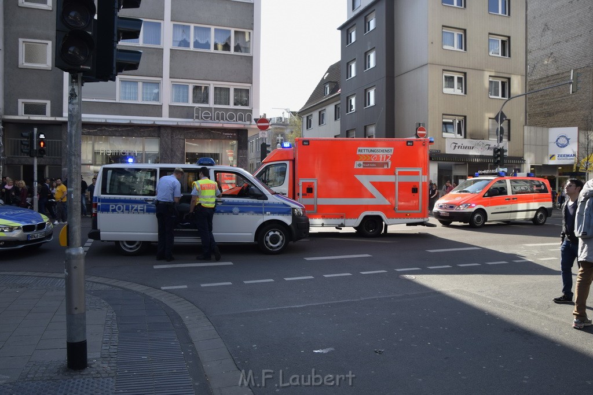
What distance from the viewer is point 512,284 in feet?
26.5

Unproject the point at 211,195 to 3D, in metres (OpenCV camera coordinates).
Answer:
(-1.69, -0.05, 10.09)

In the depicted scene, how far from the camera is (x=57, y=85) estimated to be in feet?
74.7

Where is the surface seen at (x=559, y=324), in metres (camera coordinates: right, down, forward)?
(3.06, 1.47, 5.87)

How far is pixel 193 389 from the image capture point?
399cm

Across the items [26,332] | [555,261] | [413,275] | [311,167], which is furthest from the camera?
[311,167]

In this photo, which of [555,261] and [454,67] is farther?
[454,67]

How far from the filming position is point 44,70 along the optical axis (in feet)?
74.2

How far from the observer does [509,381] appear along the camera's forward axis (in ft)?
13.8

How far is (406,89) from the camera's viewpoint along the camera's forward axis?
104ft

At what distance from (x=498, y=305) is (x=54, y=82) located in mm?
21990

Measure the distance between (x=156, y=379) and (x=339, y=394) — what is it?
1.49m

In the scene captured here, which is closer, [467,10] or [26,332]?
[26,332]

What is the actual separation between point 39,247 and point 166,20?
15.0m

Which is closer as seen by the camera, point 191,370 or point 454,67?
point 191,370

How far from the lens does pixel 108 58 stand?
4.29 m

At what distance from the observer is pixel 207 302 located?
6910 mm

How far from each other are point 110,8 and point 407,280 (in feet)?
20.0

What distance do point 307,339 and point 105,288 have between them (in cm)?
370

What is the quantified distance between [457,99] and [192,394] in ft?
96.1

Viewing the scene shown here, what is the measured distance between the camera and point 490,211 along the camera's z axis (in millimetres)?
17969

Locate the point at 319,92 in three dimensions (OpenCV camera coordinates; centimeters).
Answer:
(210, -966, 4631)

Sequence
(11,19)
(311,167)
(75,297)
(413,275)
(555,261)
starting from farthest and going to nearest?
(11,19) → (311,167) → (555,261) → (413,275) → (75,297)
